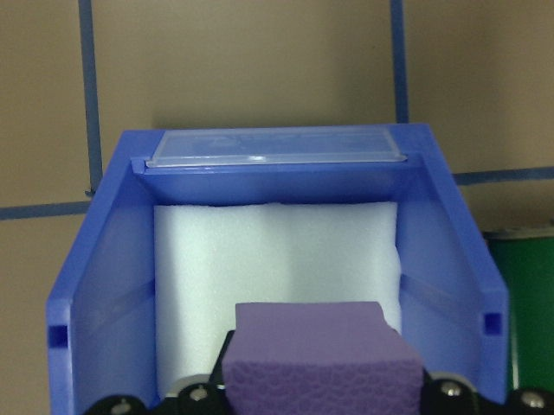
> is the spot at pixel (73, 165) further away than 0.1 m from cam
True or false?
true
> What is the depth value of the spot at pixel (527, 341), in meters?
0.245 m
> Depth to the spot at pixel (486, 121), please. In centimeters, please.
31.3 cm
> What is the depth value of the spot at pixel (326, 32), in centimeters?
31.2 cm
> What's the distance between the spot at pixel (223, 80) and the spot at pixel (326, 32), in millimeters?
89 mm
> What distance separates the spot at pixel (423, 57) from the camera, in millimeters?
312 mm
